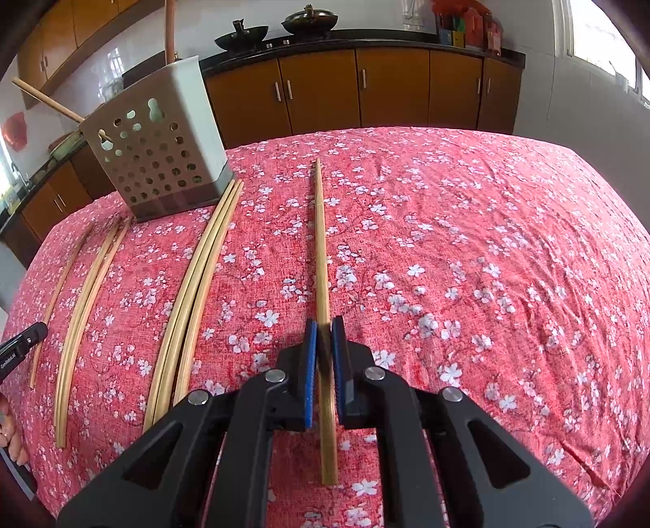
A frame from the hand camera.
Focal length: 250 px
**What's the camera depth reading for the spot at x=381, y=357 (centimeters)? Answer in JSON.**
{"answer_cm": 11.4}

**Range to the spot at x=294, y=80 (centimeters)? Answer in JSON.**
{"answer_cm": 96.2}

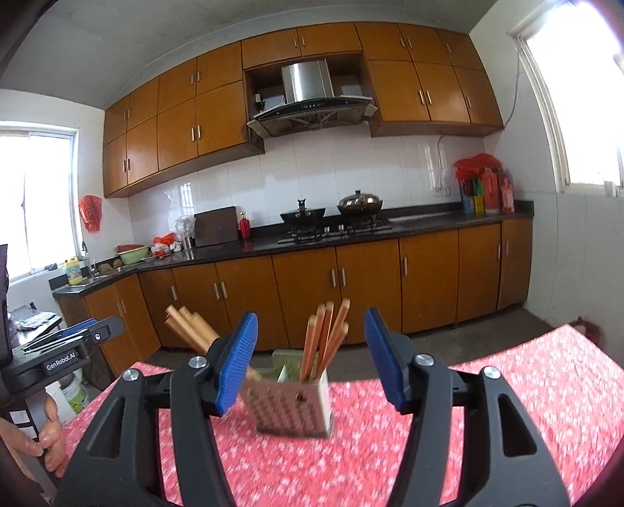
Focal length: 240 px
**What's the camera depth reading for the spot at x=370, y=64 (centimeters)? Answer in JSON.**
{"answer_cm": 126.6}

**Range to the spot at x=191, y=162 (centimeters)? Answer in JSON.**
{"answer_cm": 156.6}

